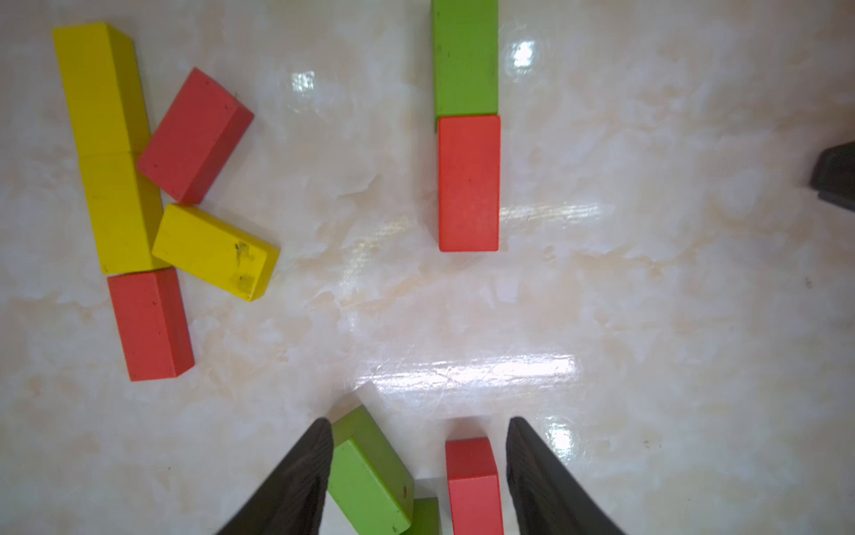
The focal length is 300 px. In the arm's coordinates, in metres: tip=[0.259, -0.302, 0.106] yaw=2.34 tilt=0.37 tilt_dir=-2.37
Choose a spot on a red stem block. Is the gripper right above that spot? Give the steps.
Red stem block: at (470, 463)
Spot straight below the gripper: (422, 334)
Offset right in the picture ≈ 0.028 m
Offset up in the picture ≈ -0.066 m
Picture right, in the arm's axes = (cos(yaw), sin(yaw)) = (cos(2.34), sin(2.34)) = (-0.696, 0.718)
Picture up, in the arm's axes = (-sin(yaw), cos(yaw)) = (-0.718, -0.696)
Move = offset right · picture right + offset up · picture up = 0.028 · (-0.696, 0.718) + (-0.066) · (-0.718, -0.696) = (0.028, 0.066) m
Target = tip + move = (0.259, -0.302) + (0.028, 0.066) = (0.287, -0.236) m
Length of the move = √(0.028² + 0.066²) = 0.072 m
Lined up (within 0.02 m)? 0.072 ≥ 0.02, so no
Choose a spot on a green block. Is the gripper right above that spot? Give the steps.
Green block: at (372, 485)
Spot straight below the gripper: (422, 334)
Offset right in the picture ≈ -0.028 m
Offset up in the picture ≈ -0.072 m
Picture right, in the arm's axes = (cos(yaw), sin(yaw)) = (cos(2.34), sin(2.34)) = (-0.696, 0.718)
Picture up, in the arm's axes = (-sin(yaw), cos(yaw)) = (-0.718, -0.696)
Move = offset right · picture right + offset up · picture up = -0.028 · (-0.696, 0.718) + (-0.072) · (-0.718, -0.696) = (0.071, 0.030) m
Target = tip + move = (0.259, -0.302) + (0.071, 0.030) = (0.330, -0.272) m
Length of the move = √(0.071² + 0.030²) = 0.077 m
Lined up (within 0.02 m)? 0.077 ≥ 0.02, so no
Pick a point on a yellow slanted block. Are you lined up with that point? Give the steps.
Yellow slanted block: at (200, 244)
Spot straight below the gripper: (422, 334)
Offset right in the picture ≈ -0.122 m
Offset up in the picture ≈ 0.053 m
Picture right, in the arm's axes = (cos(yaw), sin(yaw)) = (cos(2.34), sin(2.34)) = (-0.696, 0.718)
Picture up, in the arm's axes = (-sin(yaw), cos(yaw)) = (-0.718, -0.696)
Move = offset right · picture right + offset up · picture up = -0.122 · (-0.696, 0.718) + 0.053 · (-0.718, -0.696) = (0.047, -0.124) m
Target = tip + move = (0.259, -0.302) + (0.047, -0.124) = (0.306, -0.426) m
Length of the move = √(0.047² + (-0.124)²) = 0.133 m
Lined up (within 0.02 m)? 0.133 ≥ 0.02, so no
